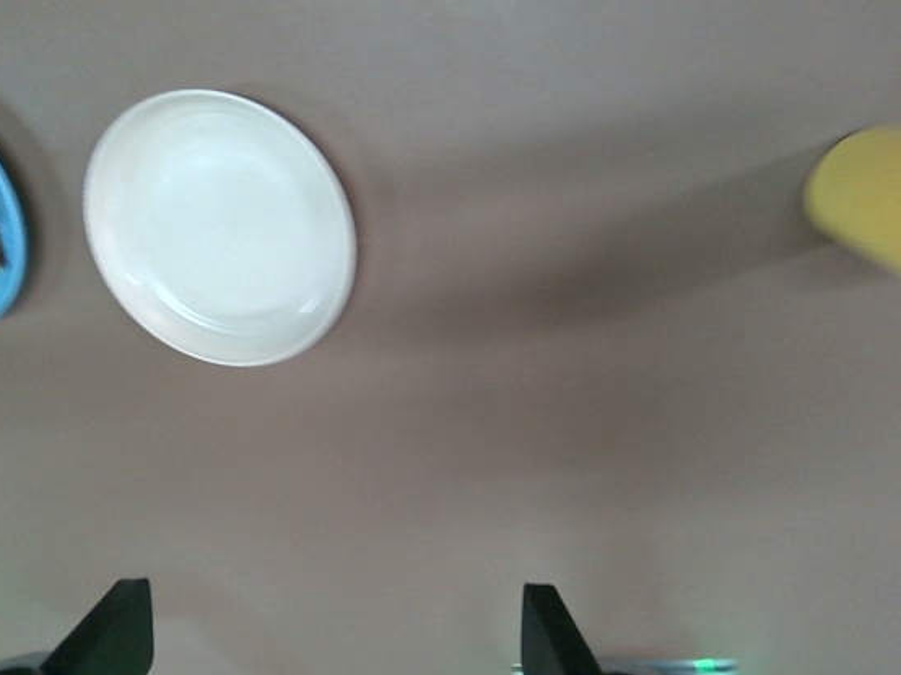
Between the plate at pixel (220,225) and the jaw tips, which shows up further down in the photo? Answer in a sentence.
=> In the photo, the jaw tips appear further down.
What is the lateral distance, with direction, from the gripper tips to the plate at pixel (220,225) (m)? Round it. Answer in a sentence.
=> The lateral offset of the plate at pixel (220,225) from the gripper fingertips is 0.11 meters left.
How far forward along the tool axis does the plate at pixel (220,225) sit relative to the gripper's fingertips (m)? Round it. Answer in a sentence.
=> Along the gripper's pointing direction, the plate at pixel (220,225) lies ahead of the fingertips by 0.32 meters.
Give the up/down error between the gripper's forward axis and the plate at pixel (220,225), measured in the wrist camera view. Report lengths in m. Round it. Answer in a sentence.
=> In the tool frame, the up-or-down offset from the tool line to the plate at pixel (220,225) is 0.13 meters up.
